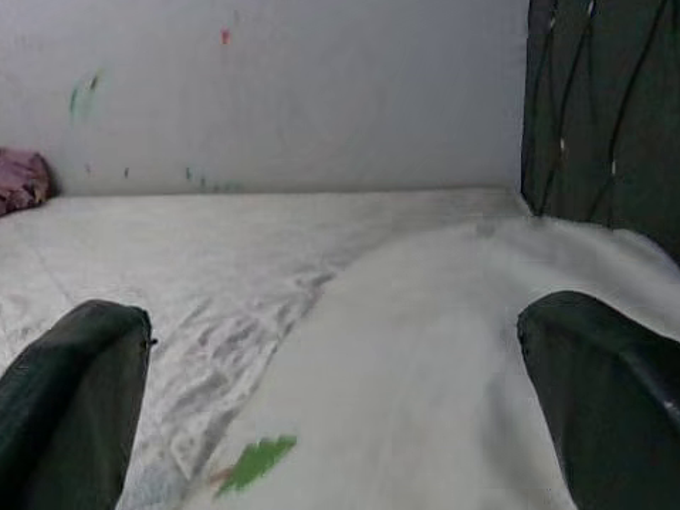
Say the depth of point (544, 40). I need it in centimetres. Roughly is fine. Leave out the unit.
106
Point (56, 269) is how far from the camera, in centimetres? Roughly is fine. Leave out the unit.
97
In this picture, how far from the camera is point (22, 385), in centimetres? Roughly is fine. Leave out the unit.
6
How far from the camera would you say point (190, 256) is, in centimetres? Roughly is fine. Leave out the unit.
101
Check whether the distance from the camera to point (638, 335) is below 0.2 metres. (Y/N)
Y
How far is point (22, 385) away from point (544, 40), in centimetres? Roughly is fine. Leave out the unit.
114
